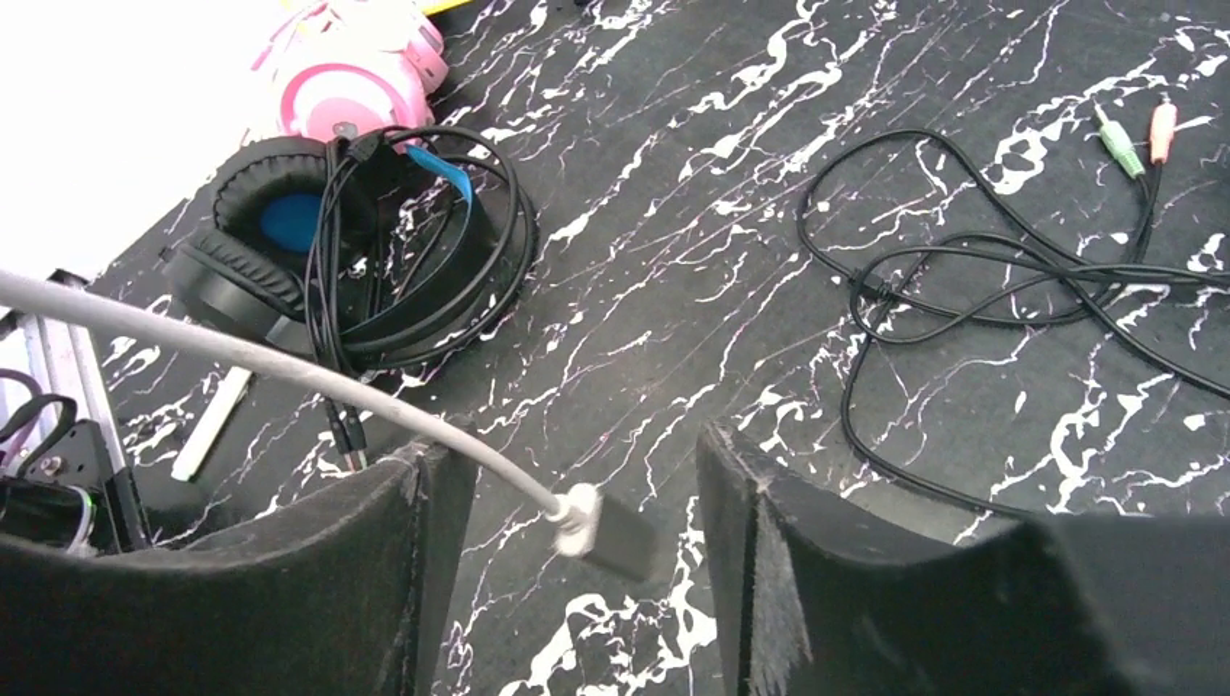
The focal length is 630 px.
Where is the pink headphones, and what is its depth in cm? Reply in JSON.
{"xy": [360, 71], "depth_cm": 42.8}
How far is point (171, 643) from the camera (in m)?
0.05
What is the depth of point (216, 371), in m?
0.47
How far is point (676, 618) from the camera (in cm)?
28.3
